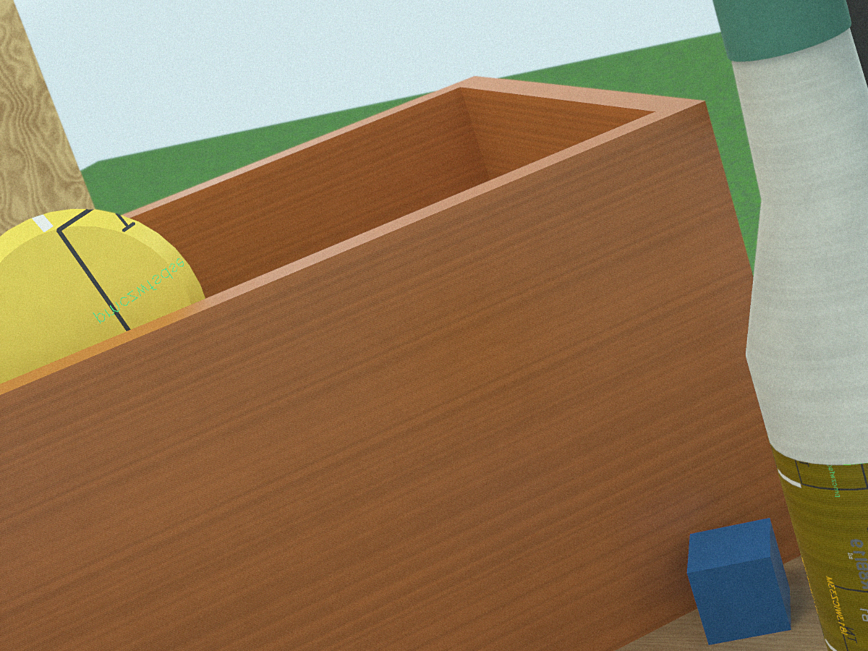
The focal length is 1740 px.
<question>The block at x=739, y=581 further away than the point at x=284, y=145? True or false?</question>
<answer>false</answer>
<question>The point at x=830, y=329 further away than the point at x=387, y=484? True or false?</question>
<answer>false</answer>
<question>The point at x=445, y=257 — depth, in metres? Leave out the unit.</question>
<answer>0.558</answer>
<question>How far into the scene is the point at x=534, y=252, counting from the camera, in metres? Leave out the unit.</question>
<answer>0.569</answer>
